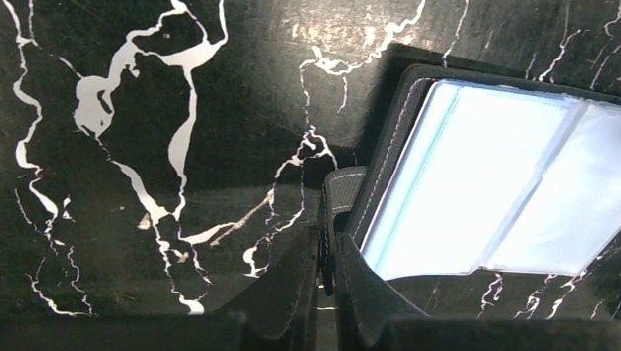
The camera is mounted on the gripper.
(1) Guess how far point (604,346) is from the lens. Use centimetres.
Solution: 3.1 centimetres
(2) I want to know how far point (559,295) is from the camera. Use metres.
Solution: 0.264 metres
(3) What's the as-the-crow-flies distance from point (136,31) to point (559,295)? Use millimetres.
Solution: 277 millimetres
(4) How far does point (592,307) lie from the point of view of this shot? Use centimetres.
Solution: 28.3 centimetres
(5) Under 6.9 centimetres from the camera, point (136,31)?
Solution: No
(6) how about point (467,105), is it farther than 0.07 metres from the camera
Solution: Yes
